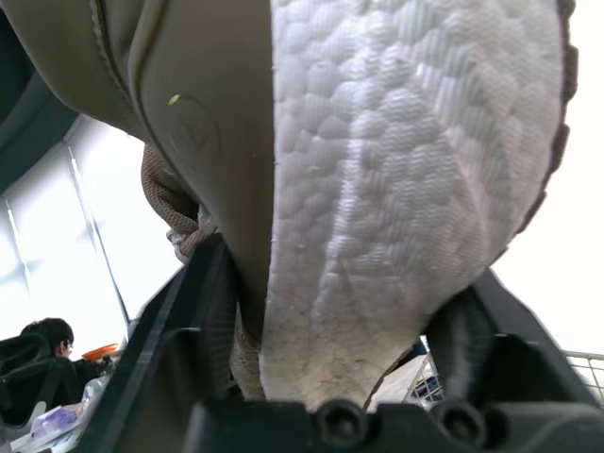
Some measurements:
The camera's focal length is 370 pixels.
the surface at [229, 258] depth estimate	8.1 cm
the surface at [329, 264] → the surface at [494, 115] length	4.0 cm
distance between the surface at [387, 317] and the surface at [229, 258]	3.6 cm
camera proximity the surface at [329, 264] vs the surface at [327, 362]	The surface at [329, 264]
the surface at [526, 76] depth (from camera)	6.6 cm
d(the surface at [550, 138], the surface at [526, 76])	1.4 cm
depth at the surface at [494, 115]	6.6 cm
